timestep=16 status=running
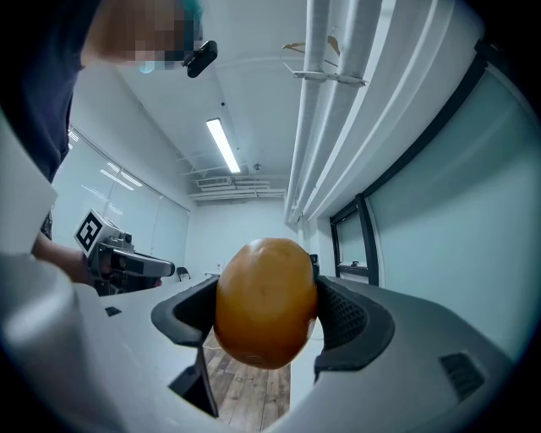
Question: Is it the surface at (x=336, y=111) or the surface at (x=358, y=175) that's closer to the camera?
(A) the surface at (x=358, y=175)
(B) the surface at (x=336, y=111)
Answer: B

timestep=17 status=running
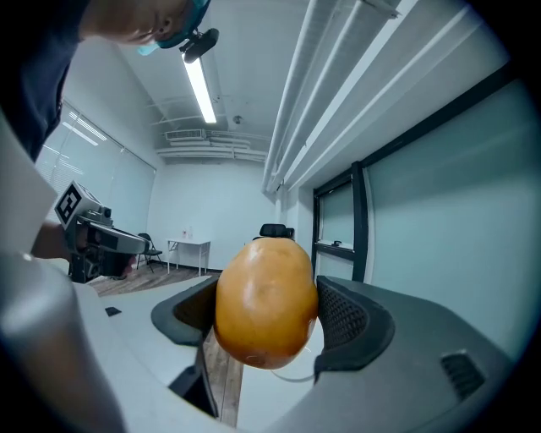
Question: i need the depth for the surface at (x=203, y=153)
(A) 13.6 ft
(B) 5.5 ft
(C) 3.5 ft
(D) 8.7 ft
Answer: D

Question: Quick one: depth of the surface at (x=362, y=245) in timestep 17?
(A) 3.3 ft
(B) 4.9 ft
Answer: A

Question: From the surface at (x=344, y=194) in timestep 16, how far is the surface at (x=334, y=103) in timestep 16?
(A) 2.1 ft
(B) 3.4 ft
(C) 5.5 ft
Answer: B

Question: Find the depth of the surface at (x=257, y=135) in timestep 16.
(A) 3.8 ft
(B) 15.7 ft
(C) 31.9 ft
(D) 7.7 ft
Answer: D

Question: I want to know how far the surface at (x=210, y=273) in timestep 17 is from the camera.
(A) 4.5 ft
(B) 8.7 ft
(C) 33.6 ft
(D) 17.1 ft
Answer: B

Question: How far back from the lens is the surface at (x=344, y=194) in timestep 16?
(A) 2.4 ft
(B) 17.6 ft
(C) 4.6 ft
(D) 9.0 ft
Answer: C

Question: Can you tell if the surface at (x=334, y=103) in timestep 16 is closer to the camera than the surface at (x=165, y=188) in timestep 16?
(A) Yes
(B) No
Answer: A

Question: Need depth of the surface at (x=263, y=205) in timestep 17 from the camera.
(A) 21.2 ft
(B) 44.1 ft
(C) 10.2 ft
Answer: C

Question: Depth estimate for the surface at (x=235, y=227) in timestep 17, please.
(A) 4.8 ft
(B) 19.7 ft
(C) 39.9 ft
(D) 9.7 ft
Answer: D

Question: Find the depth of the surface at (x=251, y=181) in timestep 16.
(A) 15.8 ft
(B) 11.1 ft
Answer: B

